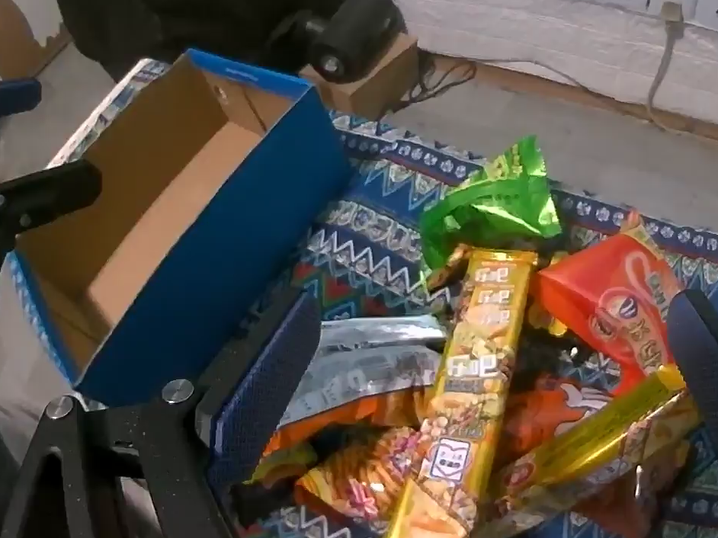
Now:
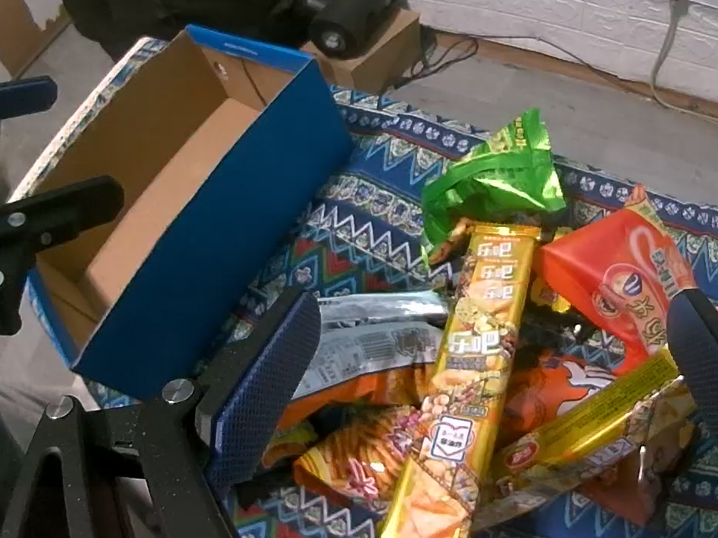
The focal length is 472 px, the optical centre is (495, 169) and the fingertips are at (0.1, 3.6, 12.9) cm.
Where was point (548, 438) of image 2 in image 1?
[545, 459]
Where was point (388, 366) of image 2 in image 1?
[387, 389]
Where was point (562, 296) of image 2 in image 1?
[559, 320]
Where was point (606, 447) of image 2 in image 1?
[602, 467]
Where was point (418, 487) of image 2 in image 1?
[417, 506]
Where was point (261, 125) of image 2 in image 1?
[261, 150]
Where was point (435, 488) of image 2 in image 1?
[434, 507]
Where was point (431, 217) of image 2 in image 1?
[429, 242]
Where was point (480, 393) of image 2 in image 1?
[478, 415]
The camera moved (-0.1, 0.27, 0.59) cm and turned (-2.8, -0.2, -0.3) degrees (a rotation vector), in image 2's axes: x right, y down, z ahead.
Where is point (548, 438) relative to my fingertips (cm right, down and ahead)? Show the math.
In image 1: (545, 459)
Lens distortion: too large to triangulate
Depth: about 22.0 cm
Right of the camera: about 2.8 cm
Down from the camera: about 14.3 cm
From the fingertips = (right, down, depth) - fingertips = (2.8, 14.3, 22.0) - (0.1, 3.6, 12.9) = (2.7, 10.7, 9.1) cm
Is that point where the fingertips would close? no
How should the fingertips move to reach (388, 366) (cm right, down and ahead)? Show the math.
In image 1: (387, 389)
Lens distortion: too large to triangulate
Depth: about 23.6 cm
Right of the camera: about -5.8 cm
Down from the camera: about 10.8 cm
From the fingertips = (right, down, depth) - fingertips = (-5.8, 10.8, 23.6) - (0.1, 3.6, 12.9) = (-5.9, 7.2, 10.7) cm
Is that point where the fingertips would close? no
